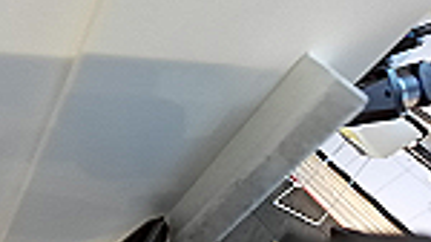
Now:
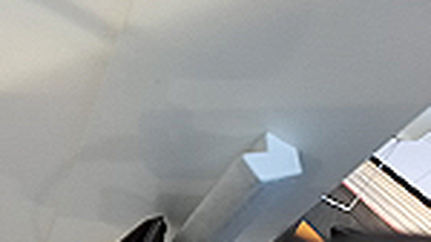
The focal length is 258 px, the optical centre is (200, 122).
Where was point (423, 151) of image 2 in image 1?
[384, 164]
